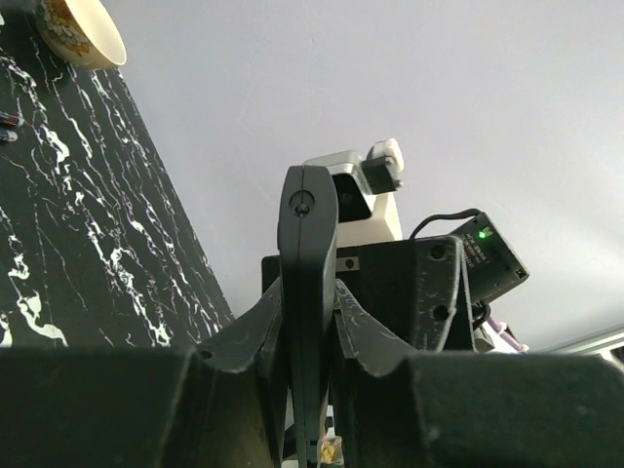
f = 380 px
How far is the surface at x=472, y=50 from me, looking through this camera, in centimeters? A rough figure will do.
69
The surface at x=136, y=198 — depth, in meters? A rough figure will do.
0.55
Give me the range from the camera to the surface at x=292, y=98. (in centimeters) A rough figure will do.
72
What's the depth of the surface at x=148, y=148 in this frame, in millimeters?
650
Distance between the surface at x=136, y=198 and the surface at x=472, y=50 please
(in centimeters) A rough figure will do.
64
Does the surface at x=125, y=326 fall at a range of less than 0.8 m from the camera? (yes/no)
Yes.
